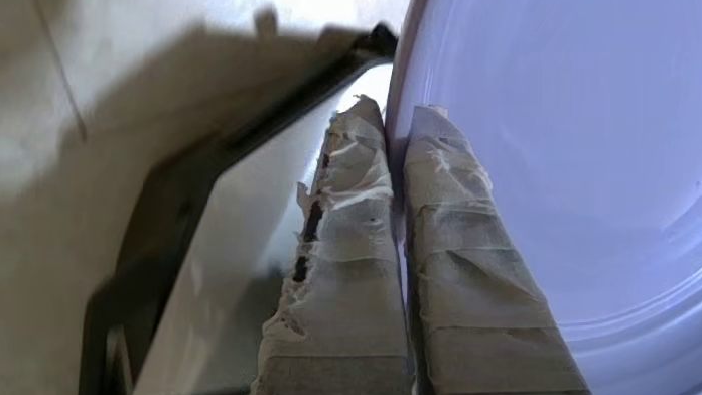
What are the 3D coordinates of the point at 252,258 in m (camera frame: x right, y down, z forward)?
(-0.074, 0.045, 0.489)

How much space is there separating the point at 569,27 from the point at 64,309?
657mm

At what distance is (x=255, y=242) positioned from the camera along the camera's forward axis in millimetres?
487

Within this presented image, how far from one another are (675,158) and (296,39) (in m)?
0.55

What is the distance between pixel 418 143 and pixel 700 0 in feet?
0.34

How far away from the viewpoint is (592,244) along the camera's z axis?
0.634 feet

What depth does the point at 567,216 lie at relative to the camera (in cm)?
18.7

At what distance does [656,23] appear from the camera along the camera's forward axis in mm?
172

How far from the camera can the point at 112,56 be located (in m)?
0.63

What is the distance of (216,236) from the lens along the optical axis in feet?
1.56

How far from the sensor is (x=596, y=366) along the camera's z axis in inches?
7.67

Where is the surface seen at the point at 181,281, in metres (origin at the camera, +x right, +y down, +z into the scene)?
(-0.123, 0.061, 0.474)

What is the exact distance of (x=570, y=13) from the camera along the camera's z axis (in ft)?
0.53

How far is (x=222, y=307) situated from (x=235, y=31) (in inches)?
12.24

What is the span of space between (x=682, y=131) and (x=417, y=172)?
0.11 meters

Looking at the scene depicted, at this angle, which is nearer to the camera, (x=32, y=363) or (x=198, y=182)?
(x=198, y=182)

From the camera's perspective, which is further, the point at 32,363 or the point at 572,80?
the point at 32,363

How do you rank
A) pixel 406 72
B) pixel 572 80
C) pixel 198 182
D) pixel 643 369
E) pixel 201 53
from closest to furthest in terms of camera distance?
pixel 406 72
pixel 572 80
pixel 643 369
pixel 198 182
pixel 201 53

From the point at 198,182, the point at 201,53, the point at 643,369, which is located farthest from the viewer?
the point at 201,53

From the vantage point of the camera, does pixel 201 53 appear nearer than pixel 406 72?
No

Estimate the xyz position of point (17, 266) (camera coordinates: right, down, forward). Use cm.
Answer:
(-33.7, 7.0, 65.3)

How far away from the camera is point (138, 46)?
63.3 cm

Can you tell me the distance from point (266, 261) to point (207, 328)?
66 millimetres
